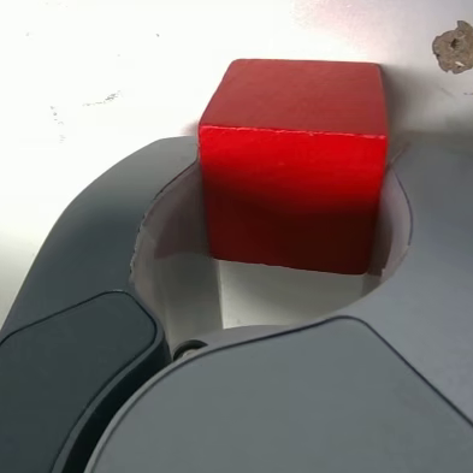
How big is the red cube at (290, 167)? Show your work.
Physical span ≈ 5.3 cm
Edges: (287, 266), (295, 62)
Apparent span = √((295 - 287)² + (266 - 62)²) = 204 px
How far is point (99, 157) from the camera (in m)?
0.166
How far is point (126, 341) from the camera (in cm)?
6.8
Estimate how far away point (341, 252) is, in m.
0.107
